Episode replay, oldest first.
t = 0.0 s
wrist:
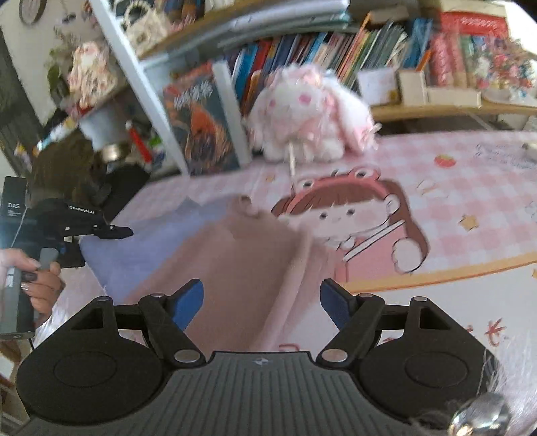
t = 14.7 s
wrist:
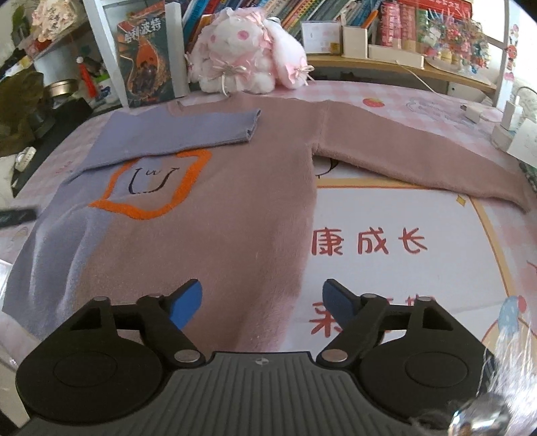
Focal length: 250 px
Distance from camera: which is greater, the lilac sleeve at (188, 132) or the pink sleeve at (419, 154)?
the lilac sleeve
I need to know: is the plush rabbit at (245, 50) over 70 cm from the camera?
no
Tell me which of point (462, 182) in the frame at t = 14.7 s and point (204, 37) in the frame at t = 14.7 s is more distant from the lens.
point (204, 37) in the frame at t = 14.7 s
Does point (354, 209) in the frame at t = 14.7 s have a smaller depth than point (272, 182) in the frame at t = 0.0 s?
yes
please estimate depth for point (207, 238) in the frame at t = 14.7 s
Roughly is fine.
20 cm
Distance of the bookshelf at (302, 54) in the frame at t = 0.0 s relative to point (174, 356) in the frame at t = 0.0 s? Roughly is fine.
54 cm
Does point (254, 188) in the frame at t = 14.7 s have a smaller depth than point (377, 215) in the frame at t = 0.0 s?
yes
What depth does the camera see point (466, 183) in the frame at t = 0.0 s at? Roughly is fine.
27 cm
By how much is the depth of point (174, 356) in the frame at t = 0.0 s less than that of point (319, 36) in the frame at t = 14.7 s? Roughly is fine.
36 cm
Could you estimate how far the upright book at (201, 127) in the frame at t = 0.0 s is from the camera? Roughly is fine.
50 cm
